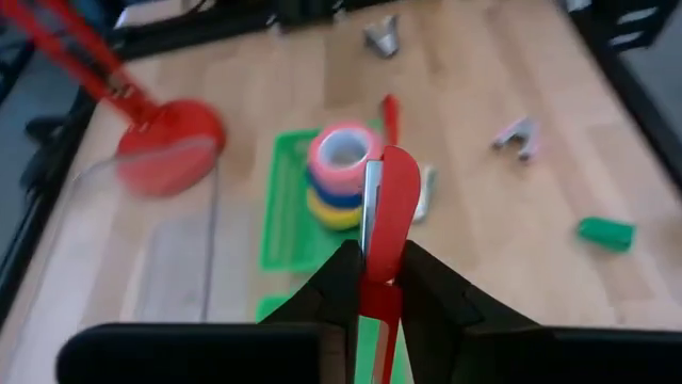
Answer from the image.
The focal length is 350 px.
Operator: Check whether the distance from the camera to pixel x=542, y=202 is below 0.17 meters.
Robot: No
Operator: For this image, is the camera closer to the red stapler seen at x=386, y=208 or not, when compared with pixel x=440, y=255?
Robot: Yes
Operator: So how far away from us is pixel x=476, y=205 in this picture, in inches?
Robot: 14.1
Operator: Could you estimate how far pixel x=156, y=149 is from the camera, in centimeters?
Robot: 44.1
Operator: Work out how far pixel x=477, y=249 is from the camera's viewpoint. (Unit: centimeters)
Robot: 33.5
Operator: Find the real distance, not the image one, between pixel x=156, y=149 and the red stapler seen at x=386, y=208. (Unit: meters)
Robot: 0.429
